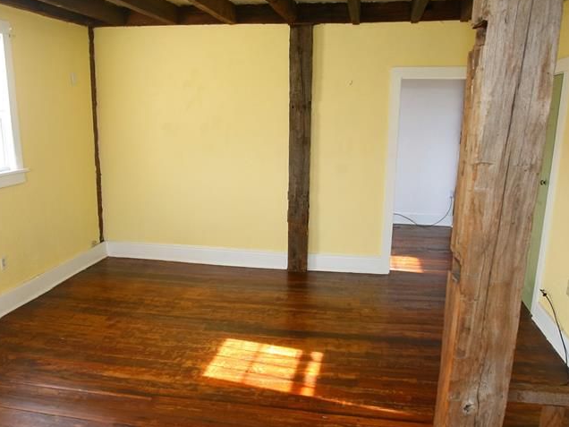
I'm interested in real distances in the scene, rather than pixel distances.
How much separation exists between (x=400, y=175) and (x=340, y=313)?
154 inches

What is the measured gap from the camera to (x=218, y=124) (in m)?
5.56

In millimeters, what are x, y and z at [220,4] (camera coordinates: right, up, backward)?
(-551, 1760, -4673)

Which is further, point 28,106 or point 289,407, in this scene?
point 28,106

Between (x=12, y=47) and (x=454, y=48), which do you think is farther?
(x=454, y=48)

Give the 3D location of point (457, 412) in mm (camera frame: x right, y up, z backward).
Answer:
(515, -595, -1619)

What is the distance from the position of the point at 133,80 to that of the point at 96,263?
199cm

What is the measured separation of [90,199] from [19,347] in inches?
91.7

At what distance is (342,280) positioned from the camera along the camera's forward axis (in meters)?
5.38

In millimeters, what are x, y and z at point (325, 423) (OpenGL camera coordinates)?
(221, -1150, -2902)

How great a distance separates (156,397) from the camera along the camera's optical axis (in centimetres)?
310

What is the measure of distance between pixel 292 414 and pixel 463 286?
1.78 meters

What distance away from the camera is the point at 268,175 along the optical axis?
18.3ft

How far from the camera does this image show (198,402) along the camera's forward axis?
3072 millimetres

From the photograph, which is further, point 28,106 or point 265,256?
point 265,256

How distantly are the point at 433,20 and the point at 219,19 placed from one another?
6.41 ft

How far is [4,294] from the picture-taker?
4260 millimetres

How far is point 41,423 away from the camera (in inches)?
110

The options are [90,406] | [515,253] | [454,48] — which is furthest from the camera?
[454,48]

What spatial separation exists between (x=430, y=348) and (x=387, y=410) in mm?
947

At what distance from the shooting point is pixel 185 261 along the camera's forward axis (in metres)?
5.88

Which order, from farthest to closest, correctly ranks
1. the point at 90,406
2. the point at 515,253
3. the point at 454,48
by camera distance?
the point at 454,48, the point at 90,406, the point at 515,253

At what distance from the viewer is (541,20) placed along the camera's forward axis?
140 centimetres
